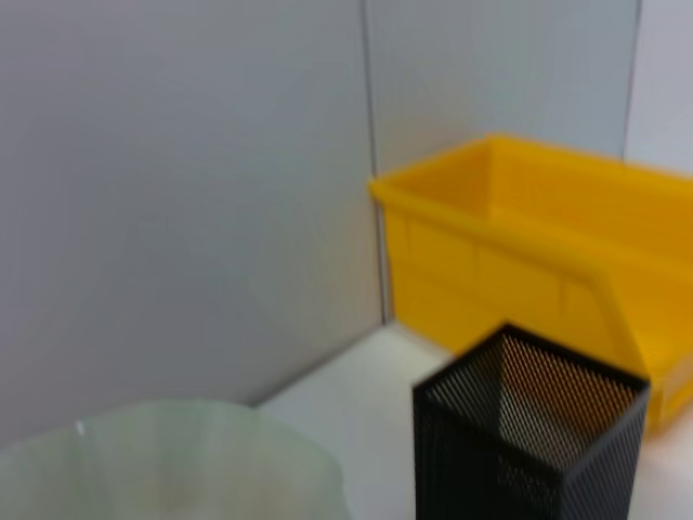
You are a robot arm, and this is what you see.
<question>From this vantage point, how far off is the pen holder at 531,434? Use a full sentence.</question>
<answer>The pen holder at 531,434 has a depth from the camera of 13.2 inches.</answer>
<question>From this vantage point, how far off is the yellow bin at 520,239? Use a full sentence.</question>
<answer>The yellow bin at 520,239 has a depth from the camera of 14.9 inches.</answer>
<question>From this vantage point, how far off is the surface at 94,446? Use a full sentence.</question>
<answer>The surface at 94,446 has a depth from the camera of 13.9 inches.</answer>
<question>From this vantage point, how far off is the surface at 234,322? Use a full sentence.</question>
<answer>The surface at 234,322 has a depth from the camera of 16.4 inches.</answer>
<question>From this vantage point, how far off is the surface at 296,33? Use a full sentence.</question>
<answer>The surface at 296,33 has a depth from the camera of 15.1 inches.</answer>
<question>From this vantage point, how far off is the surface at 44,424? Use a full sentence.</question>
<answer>The surface at 44,424 has a depth from the camera of 13.8 inches.</answer>
